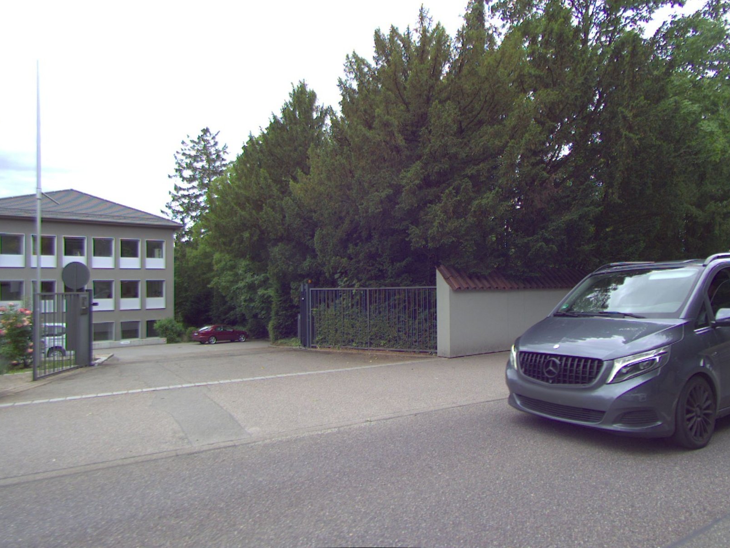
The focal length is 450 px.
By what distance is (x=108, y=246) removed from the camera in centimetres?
4316

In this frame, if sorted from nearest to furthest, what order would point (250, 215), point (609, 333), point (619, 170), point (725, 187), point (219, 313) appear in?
point (609, 333)
point (619, 170)
point (250, 215)
point (725, 187)
point (219, 313)

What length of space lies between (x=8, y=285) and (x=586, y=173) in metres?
46.7

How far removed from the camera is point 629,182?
1079 cm

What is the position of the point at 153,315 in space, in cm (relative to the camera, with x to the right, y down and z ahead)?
(-1959, 373, 4205)

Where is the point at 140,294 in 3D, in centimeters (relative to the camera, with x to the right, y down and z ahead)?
(-2036, 182, 4111)

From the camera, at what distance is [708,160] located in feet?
65.9

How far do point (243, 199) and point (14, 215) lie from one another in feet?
106

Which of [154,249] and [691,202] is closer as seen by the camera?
[691,202]

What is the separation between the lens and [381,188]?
948cm

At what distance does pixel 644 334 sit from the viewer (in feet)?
15.1

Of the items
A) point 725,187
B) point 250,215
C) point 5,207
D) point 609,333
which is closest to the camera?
point 609,333

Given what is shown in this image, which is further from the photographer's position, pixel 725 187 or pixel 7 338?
pixel 725 187

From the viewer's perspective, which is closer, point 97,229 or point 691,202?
point 691,202

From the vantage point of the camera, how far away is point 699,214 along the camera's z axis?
18.3 metres

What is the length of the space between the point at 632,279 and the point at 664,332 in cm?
249

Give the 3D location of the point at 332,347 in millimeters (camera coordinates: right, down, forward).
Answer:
(-849, 1824, 11651)

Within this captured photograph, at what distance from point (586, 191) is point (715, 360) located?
7.05 m

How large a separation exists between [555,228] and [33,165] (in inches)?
496

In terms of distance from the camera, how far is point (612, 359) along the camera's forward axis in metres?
4.81

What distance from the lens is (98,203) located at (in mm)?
41637

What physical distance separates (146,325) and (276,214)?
36642 mm

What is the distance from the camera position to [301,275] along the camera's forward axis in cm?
1450
